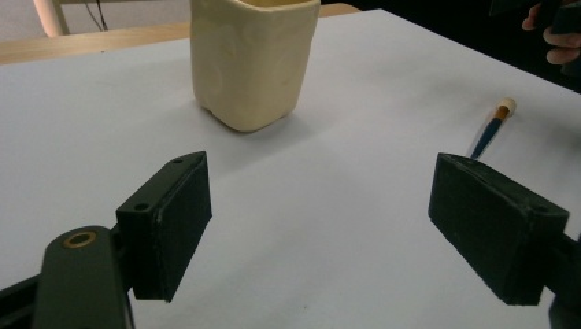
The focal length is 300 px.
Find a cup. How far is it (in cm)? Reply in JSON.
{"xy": [251, 62], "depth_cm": 21.8}
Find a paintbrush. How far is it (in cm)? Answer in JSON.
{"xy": [491, 132], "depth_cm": 35.1}
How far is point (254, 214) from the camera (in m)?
0.212
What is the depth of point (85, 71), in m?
0.301
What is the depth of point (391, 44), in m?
0.518
